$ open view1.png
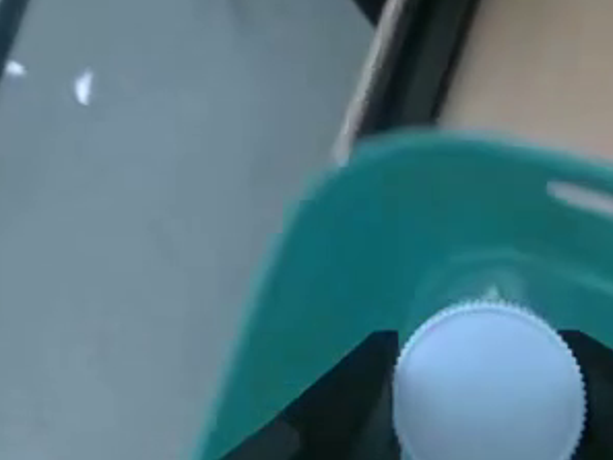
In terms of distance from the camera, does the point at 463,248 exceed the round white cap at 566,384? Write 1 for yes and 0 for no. 1
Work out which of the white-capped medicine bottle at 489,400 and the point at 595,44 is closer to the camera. the white-capped medicine bottle at 489,400
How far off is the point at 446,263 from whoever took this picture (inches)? 7.7 in
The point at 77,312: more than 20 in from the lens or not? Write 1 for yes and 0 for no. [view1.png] 1
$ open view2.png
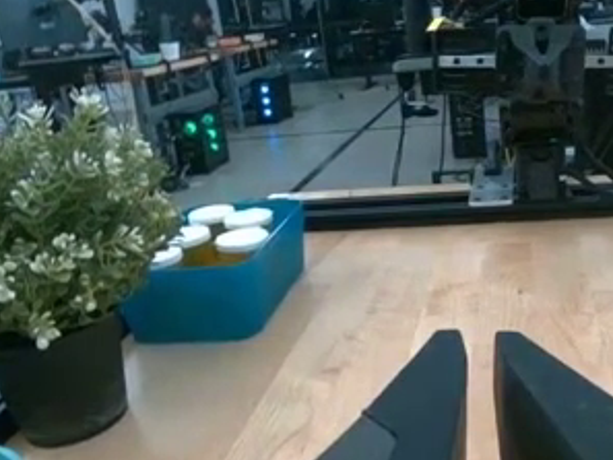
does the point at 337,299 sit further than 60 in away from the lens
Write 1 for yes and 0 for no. 0
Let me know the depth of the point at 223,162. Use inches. 189.5 in
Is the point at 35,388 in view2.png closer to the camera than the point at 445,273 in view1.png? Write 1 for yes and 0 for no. 0
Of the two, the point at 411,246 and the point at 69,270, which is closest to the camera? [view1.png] the point at 411,246
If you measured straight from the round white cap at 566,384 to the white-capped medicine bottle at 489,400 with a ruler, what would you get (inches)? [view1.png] 0.4 in
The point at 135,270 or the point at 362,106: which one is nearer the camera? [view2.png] the point at 135,270
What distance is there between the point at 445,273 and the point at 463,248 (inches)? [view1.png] 0.4 in
